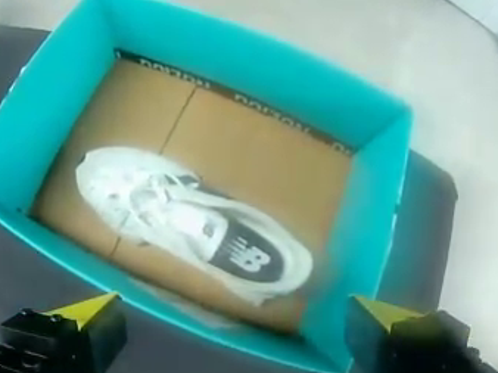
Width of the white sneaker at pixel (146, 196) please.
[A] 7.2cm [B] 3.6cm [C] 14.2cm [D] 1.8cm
A
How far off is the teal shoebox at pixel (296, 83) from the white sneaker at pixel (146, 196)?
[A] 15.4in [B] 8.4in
B
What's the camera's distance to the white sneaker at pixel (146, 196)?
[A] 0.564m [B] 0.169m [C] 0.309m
C
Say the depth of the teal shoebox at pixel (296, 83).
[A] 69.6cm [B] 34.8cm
B
